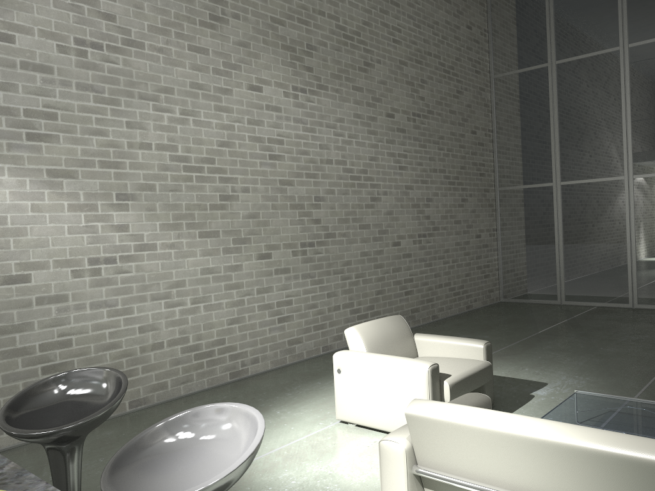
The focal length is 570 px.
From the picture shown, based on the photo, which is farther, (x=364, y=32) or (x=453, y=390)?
(x=364, y=32)

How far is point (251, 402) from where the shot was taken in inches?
192

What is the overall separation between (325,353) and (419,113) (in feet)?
12.6

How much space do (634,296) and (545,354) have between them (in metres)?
3.58

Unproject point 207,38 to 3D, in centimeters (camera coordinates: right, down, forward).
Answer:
(-115, -199, 545)

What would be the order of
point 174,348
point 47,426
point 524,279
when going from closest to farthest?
point 47,426
point 174,348
point 524,279

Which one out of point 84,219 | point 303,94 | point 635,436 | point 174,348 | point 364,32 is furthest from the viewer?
point 364,32

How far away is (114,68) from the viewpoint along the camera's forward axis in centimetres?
473

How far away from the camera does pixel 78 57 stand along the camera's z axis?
4.50 m

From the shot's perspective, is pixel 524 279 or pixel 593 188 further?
pixel 524 279

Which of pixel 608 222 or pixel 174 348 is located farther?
pixel 608 222

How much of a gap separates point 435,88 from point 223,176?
14.4 feet

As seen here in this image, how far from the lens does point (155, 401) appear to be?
4.95m

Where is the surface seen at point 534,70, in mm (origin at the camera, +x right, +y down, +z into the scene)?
(3474, -2937, 9524)

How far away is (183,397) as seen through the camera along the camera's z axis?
512 cm

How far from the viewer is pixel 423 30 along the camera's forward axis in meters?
8.40

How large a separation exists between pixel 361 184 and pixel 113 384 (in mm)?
5272

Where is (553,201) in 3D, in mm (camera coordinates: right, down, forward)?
(3754, -738, 9417)

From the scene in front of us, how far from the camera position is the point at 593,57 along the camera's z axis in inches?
350

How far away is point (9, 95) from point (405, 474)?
3757 millimetres

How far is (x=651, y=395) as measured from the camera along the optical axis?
4513mm

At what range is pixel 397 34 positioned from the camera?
7886 mm

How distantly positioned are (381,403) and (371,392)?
0.10 m
